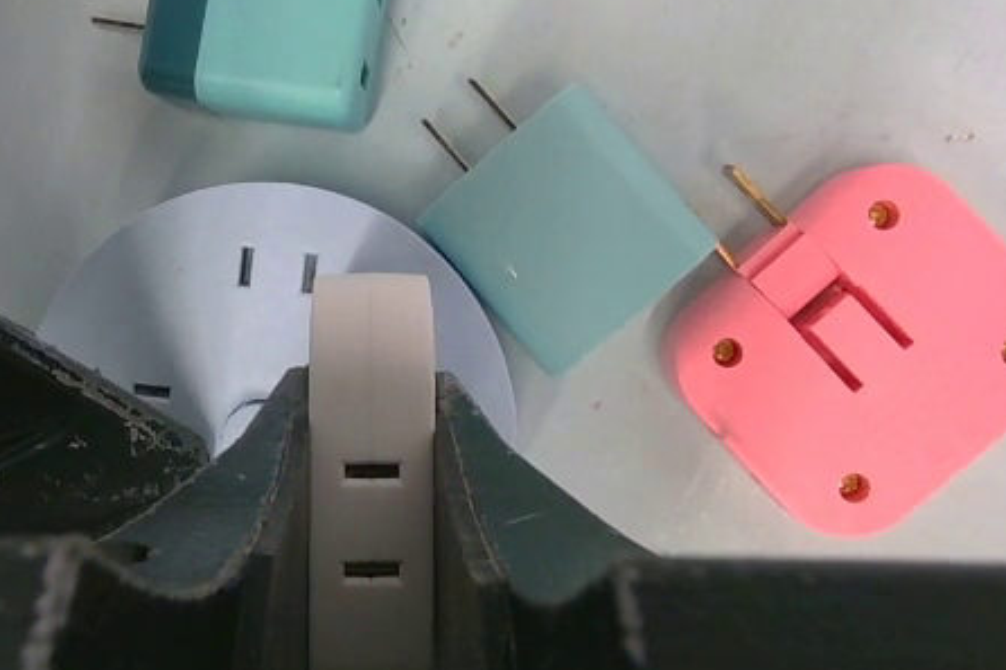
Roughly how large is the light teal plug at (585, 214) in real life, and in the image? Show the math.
Actual size: about 4.1 cm
Edge pixels: (485, 303), (648, 160)
Apparent size = sqrt((648 - 485)^2 + (303 - 160)^2) = 217 px
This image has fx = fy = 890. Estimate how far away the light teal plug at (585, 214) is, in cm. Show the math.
Depth = focal length * actual size / apparent size = 890 * 4.1 / 217 = 16.8 cm
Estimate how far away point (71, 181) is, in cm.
20.6
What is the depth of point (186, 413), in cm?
17.2
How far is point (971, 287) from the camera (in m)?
0.169
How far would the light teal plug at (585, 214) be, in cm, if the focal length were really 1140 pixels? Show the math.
Depth = focal length * actual size / apparent size = 1140 * 4.1 / 217 = 21.5 cm
